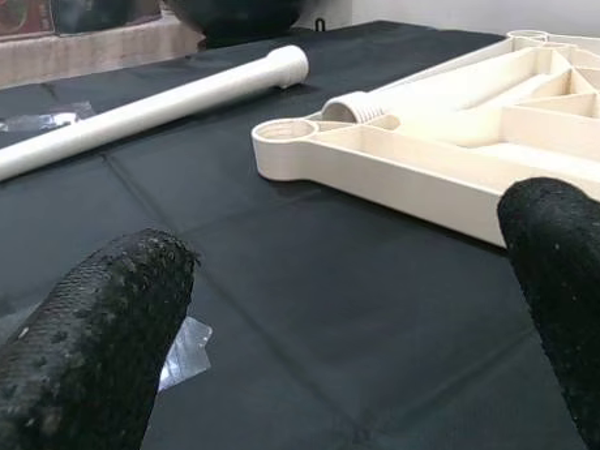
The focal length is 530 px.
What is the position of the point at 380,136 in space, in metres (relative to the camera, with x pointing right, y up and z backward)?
(0.066, 0.074, -0.430)

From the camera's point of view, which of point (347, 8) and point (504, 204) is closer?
point (504, 204)

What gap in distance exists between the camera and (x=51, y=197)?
17.05 inches

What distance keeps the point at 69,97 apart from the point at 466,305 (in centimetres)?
59.1

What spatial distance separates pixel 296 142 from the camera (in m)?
0.421

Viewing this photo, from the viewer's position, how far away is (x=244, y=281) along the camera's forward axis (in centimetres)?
32.0

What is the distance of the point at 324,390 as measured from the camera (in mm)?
241

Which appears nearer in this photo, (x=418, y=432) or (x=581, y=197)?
(x=581, y=197)

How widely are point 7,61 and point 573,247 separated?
1.269m

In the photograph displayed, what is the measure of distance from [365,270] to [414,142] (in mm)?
138

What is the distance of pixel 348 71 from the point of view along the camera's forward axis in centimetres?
71.3

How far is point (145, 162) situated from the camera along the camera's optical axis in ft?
1.595

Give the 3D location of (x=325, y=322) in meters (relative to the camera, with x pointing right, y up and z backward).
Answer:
(0.013, -0.051, -0.283)

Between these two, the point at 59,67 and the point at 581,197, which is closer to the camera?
the point at 581,197

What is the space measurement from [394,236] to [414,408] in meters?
0.146

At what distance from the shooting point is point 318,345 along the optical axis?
0.268 meters

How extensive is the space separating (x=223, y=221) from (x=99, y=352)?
0.320 metres

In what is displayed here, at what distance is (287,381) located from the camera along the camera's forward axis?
248 millimetres

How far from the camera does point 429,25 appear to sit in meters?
0.951

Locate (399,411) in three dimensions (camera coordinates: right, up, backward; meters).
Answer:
(0.043, -0.079, -0.228)

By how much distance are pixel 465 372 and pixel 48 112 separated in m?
0.564

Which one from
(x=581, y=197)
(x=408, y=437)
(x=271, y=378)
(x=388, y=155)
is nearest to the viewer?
(x=581, y=197)

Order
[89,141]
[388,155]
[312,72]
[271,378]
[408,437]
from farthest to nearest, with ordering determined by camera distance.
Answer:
[312,72], [89,141], [388,155], [271,378], [408,437]
